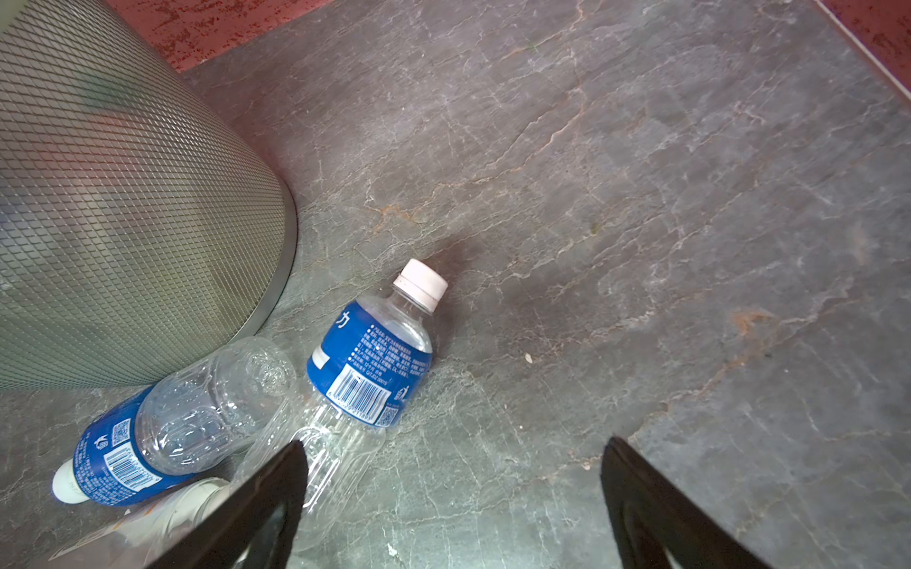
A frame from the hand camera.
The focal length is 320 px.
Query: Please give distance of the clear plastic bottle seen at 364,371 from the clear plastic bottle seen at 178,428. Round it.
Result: Roughly 5 inches in a straight line.
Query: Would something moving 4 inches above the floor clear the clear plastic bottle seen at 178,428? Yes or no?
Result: Yes.
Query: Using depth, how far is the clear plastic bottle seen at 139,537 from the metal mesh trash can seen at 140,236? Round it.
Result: The distance is about 6 inches.
